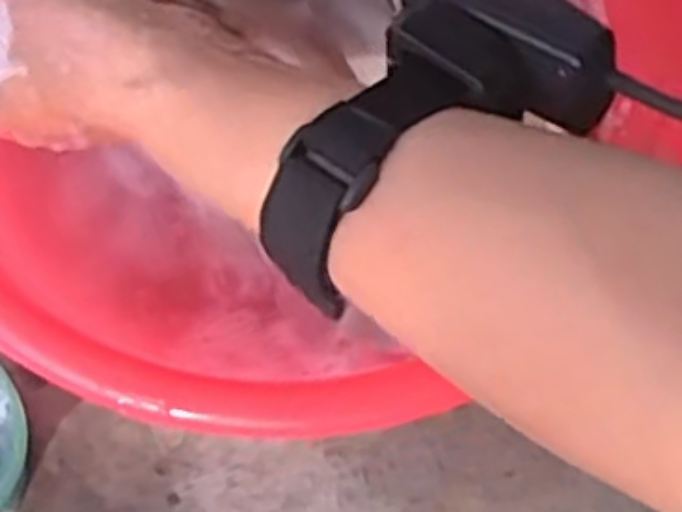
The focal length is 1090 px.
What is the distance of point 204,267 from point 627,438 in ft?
0.90

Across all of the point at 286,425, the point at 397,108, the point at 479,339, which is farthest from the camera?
the point at 286,425

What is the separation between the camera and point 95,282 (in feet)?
1.55

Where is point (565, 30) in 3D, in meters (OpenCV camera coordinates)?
(0.059, -0.059, 0.292)

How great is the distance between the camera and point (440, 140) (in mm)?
286

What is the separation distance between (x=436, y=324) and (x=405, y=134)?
0.174 ft

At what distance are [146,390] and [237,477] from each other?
0.402ft

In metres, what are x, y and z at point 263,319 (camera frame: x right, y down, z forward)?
(-0.034, 0.028, 0.473)

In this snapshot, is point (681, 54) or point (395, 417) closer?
point (395, 417)

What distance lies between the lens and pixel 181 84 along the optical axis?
31.4 centimetres

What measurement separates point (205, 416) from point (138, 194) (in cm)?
13.4

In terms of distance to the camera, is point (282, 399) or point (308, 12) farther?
point (308, 12)

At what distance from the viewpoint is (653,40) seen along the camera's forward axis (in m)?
0.49

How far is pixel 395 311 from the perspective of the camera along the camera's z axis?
0.917ft

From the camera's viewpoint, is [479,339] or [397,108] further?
[397,108]

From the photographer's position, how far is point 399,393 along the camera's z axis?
401mm

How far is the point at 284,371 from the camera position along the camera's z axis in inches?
18.40

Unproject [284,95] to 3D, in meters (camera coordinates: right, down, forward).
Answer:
(-0.016, -0.045, 0.306)

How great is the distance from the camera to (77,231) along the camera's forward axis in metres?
0.48

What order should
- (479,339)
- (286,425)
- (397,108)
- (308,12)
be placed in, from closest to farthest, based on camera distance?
(479,339)
(397,108)
(286,425)
(308,12)

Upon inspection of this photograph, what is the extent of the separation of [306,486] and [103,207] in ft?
0.52

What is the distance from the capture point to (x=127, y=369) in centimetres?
40.2

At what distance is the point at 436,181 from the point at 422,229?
1.3cm
